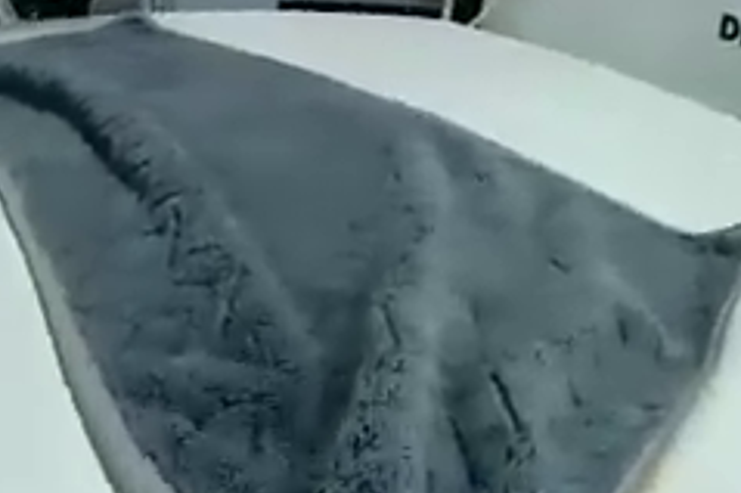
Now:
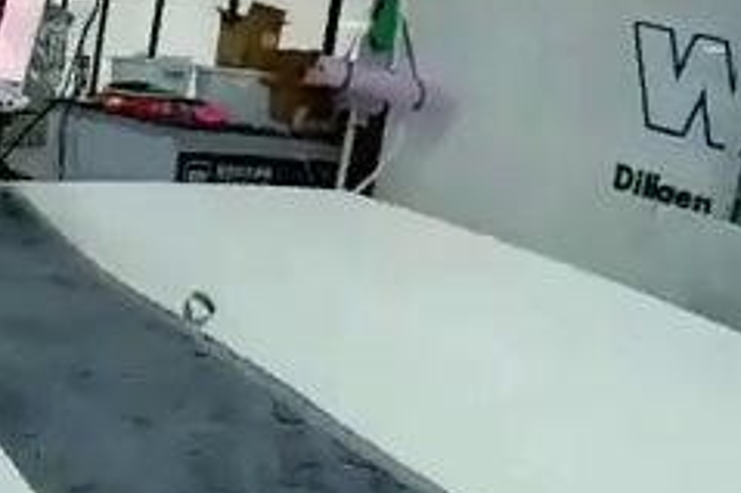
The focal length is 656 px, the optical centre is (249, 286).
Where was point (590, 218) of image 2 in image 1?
[699, 65]
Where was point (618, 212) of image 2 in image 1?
[726, 62]
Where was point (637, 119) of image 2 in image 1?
out of view
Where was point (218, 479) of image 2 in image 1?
[284, 189]
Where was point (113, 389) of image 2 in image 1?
[186, 130]
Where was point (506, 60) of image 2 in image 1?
out of view
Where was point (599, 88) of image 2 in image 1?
out of view
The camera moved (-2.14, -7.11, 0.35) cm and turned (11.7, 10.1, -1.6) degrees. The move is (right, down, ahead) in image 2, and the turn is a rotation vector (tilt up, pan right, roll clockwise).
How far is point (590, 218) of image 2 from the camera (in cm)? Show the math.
Match in image 1: (699, 65)
Lens distortion: too large to triangulate
Depth by eye ≈ 246.1 cm
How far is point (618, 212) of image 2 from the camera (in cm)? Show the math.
Match in image 1: (726, 62)
Lens distortion: too large to triangulate
Depth by eye ≈ 237.0 cm
